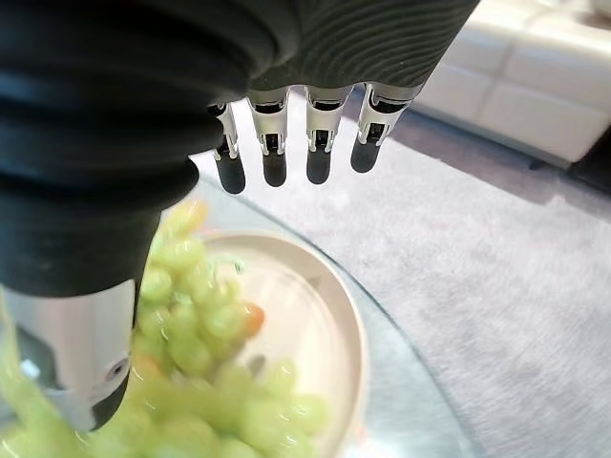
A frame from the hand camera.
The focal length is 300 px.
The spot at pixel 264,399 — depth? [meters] 0.205 meters
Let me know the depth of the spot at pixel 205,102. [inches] 2.5 inches
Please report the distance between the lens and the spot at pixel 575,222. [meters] 0.903 meters
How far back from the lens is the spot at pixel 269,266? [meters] 0.264 meters
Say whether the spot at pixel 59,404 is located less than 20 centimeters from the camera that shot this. yes
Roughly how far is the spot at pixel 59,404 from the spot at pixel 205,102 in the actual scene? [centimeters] 10.5 centimeters
